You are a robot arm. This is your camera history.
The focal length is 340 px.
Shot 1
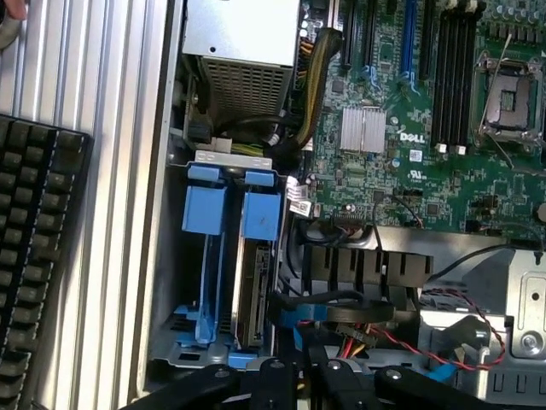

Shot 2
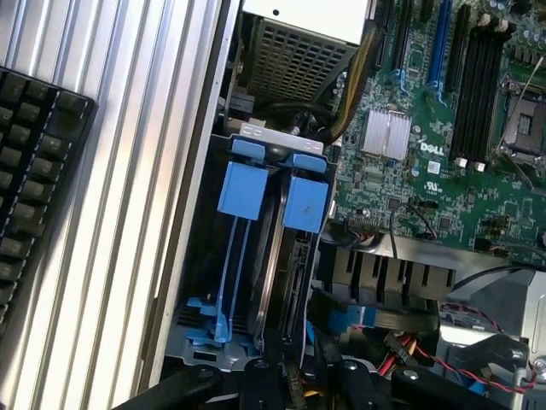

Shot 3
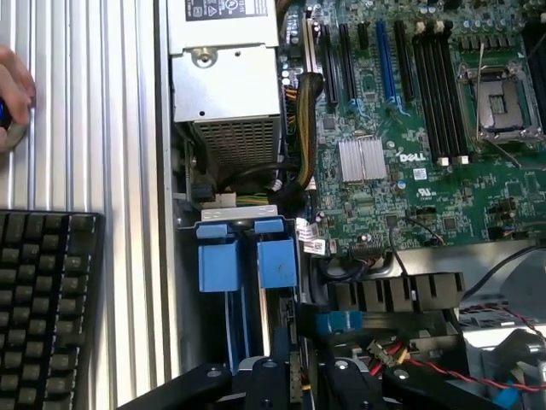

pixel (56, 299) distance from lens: 11.9 inches
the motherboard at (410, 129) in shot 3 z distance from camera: 13.5 inches
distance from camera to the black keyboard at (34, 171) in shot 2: 10.4 inches
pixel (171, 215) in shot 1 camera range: 7.6 inches
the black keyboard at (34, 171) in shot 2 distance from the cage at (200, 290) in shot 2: 7.0 inches
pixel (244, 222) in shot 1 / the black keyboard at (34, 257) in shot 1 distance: 9.4 inches
